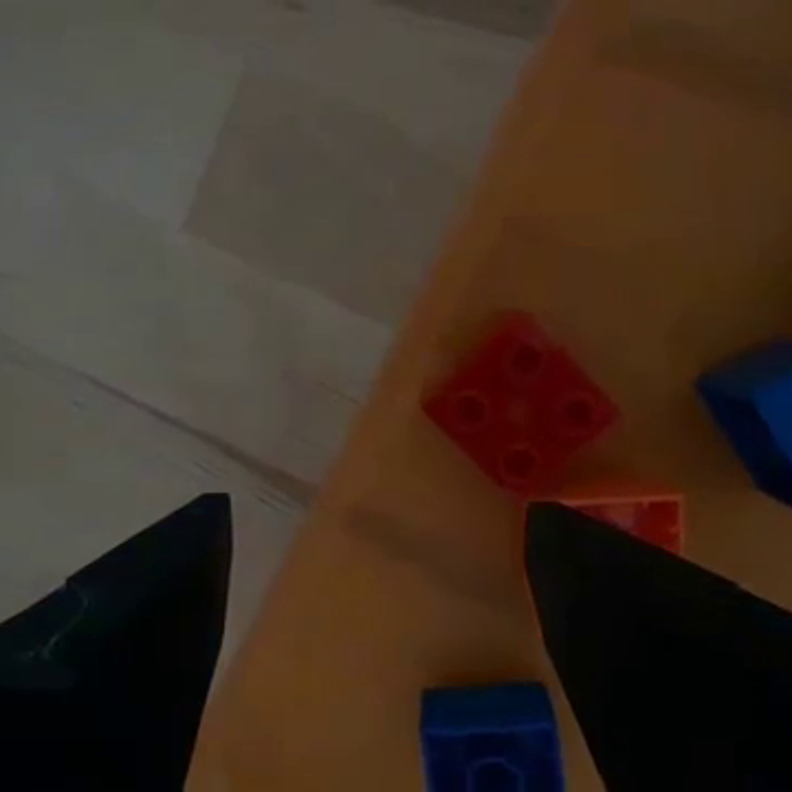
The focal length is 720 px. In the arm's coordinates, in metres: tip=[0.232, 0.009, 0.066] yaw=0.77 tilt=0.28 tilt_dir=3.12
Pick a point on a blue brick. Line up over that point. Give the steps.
Blue brick: at (491, 746)
Spot straight below the gripper: (420, 424)
Error right in the picture ≈ 0.020 m
Error up in the picture ≈ -0.073 m
Picture right, in the arm's axes = (cos(yaw), sin(yaw)) = (cos(0.77), sin(0.77)) = (0.718, 0.696)
Picture up, in the arm's axes = (-sin(yaw), cos(yaw)) = (-0.696, 0.718)
Move = error right × picture right + error up × picture up = 0.020 × (0.718, 0.696) + (-0.073) × (-0.696, 0.718) = (0.065, -0.038) m
New position = tip + move = (0.232, 0.009) + (0.065, -0.038) = (0.297, -0.029) m
Distance to move = √(0.065² + (-0.038)²) = 0.075 m
Lined up to begin with (within 0.02 m)? 0.075 ≥ 0.02, so no
